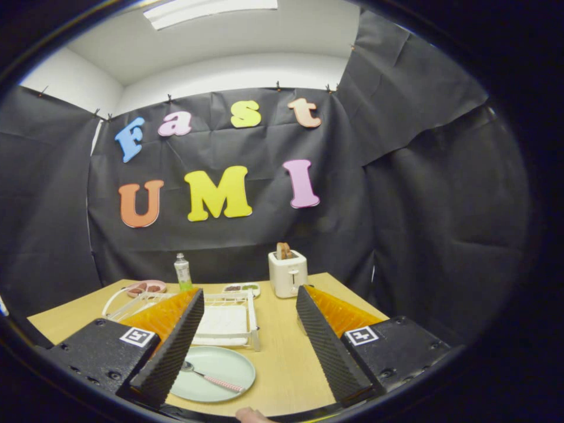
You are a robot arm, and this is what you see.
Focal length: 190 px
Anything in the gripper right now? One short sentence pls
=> No, the jaws are open with nothing held between them.
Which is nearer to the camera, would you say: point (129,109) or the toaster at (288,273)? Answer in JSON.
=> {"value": "toaster at (288,273)"}
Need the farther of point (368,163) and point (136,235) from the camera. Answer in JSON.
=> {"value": "point (368,163)"}
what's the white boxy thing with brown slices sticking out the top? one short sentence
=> It's a toaster with what looks like bread in it.
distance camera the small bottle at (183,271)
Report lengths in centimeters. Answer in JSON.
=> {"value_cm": 64.0}
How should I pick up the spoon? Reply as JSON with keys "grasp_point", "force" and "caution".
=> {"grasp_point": "the handle, across its narrow width", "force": "light but firm", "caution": "avoid pressing down on or tipping whatever is beneath it"}
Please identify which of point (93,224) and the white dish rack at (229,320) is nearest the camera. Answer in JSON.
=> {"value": "white dish rack at (229,320)"}
